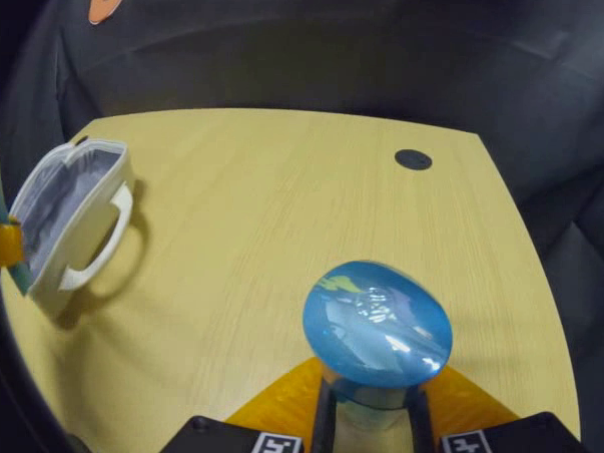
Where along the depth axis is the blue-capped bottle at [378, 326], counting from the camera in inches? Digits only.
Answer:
3.2
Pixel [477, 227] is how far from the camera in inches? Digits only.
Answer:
12.1
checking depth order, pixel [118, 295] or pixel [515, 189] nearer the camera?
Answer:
pixel [118, 295]
